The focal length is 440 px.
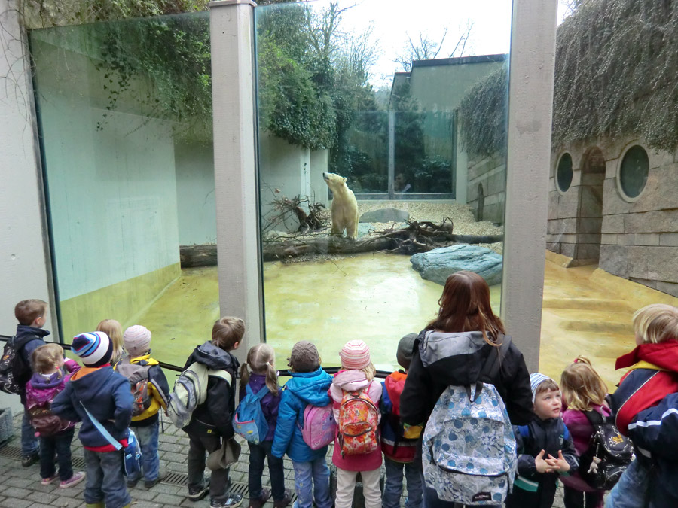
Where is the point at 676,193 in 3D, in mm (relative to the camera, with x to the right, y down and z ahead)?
(3571, -646, 4672)

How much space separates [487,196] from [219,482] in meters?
2.58

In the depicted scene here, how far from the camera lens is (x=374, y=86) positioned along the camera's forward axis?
3574mm

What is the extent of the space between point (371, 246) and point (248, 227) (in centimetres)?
103

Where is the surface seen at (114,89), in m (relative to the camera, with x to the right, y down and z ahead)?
(-2.05, -1.50, 4.02)

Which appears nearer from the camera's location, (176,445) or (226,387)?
(226,387)

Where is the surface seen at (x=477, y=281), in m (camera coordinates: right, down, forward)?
(0.50, 0.10, 1.61)

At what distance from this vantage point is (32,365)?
99.5 inches

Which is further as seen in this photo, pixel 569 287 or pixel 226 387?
pixel 569 287

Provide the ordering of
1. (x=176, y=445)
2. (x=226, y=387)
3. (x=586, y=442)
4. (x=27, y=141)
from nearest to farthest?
(x=586, y=442) → (x=226, y=387) → (x=176, y=445) → (x=27, y=141)

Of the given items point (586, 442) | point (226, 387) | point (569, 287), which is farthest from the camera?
point (569, 287)

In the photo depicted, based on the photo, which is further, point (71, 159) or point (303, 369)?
point (71, 159)

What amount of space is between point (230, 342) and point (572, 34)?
588 centimetres

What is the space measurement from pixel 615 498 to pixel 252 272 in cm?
262

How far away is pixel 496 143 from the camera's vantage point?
10.4 feet

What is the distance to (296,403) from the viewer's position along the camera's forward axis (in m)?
2.18

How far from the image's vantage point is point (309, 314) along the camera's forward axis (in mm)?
3773

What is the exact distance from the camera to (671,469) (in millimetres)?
1496

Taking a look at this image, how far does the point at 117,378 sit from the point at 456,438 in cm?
155

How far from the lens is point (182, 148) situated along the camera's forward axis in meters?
3.90

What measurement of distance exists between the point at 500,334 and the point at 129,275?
367 centimetres

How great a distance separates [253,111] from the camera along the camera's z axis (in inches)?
134

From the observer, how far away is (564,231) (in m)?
7.10
